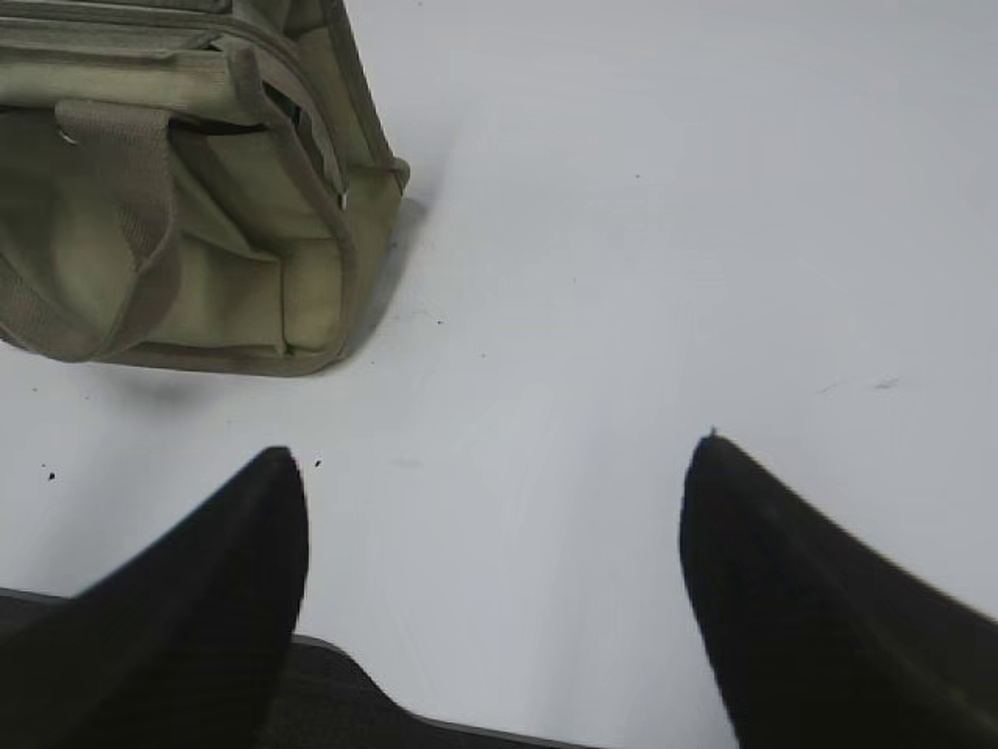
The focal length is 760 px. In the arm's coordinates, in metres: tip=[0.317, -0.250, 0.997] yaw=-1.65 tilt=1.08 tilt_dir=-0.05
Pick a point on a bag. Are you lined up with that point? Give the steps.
Bag: pixel (187, 203)
Going straight down, the gripper lands: below the picture
Error right in the picture ≈ -0.140 m
Error up in the picture ≈ 0.209 m
Picture right, in the arm's axes = (cos(yaw), sin(yaw)) = (cos(-1.65), sin(-1.65)) = (-0.079, -0.997)
Picture up, in the arm's axes = (-sin(yaw), cos(yaw)) = (0.997, -0.079)
Move = error right · picture right + error up · picture up = -0.140 · (-0.079, -0.997) + 0.209 · (0.997, -0.079) = (0.219, 0.123) m
Goal = tip + move = (0.317, -0.250) + (0.219, 0.123) = (0.536, -0.127) m
Distance to move = √(0.219² + 0.123²) = 0.251 m
Lined up (within 0.02 m)? 0.251 ≥ 0.02, so no
